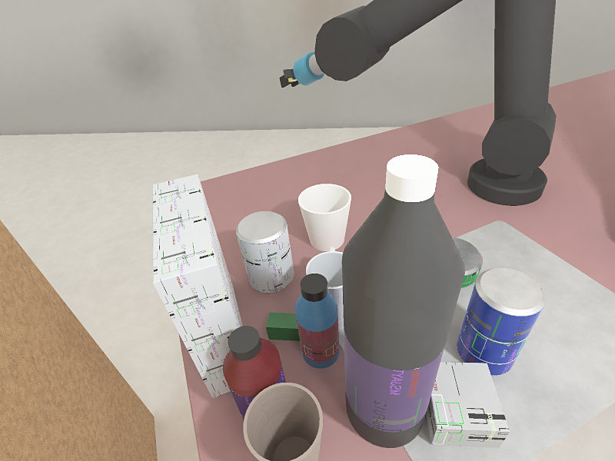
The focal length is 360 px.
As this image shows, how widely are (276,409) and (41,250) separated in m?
2.325

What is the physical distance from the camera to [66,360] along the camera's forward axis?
2.673ft

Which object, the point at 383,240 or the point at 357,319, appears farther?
the point at 357,319

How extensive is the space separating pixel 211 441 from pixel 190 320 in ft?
0.515

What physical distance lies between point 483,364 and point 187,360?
0.364 m

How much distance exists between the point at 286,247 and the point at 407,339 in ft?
0.960

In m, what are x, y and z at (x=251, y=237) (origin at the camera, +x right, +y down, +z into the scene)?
(-0.077, 0.010, 0.496)

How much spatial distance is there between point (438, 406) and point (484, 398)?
49 millimetres

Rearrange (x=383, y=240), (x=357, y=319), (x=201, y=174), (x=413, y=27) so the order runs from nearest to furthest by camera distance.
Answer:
(x=383, y=240) < (x=357, y=319) < (x=413, y=27) < (x=201, y=174)

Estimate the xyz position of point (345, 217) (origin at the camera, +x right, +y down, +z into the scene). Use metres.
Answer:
(0.062, -0.022, 0.586)

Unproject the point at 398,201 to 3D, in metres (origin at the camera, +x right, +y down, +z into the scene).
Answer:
(0.055, -0.018, 0.219)

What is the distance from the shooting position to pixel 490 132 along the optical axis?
0.630m

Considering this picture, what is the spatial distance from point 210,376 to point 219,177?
1.771ft

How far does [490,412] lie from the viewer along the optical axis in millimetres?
359

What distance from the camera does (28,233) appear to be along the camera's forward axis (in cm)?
226.3

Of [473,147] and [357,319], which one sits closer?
[357,319]

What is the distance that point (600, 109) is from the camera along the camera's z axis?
0.974 metres

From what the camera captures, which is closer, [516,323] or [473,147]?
[516,323]

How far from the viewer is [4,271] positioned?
0.694 metres

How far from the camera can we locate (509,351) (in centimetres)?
39.4

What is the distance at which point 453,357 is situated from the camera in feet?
1.483

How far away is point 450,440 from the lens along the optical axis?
0.368m

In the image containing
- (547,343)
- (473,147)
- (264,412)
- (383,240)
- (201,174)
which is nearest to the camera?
(383,240)
